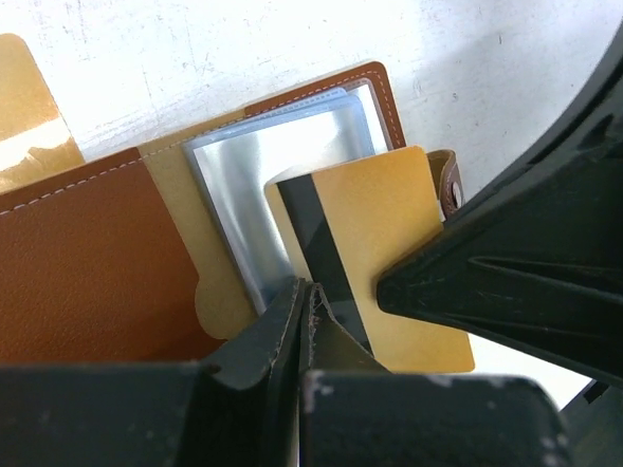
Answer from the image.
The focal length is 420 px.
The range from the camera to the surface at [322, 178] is 132 millimeters.
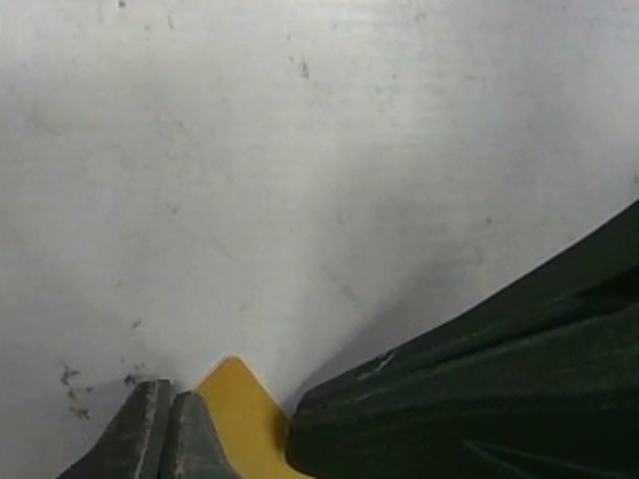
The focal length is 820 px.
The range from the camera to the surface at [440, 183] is 178 millimeters.
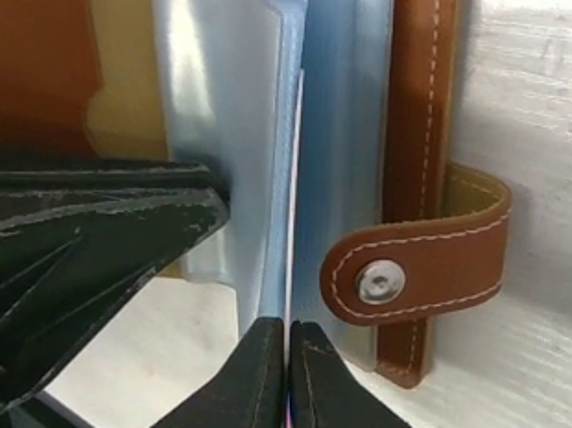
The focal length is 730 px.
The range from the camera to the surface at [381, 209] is 164 millimeters.
